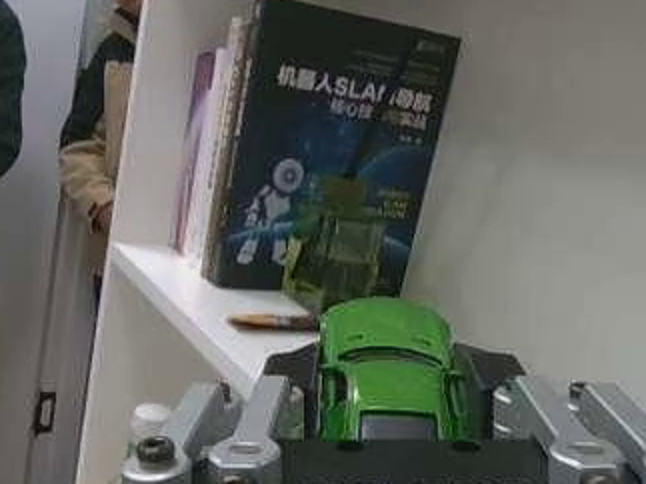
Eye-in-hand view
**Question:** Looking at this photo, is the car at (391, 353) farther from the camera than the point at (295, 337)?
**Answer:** no

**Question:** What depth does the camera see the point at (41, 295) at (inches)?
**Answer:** 83in

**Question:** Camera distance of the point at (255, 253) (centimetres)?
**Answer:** 71cm

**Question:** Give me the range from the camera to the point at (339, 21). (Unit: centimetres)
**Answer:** 67cm

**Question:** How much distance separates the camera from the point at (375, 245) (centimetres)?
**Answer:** 65cm

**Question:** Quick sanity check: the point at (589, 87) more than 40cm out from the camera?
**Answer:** yes

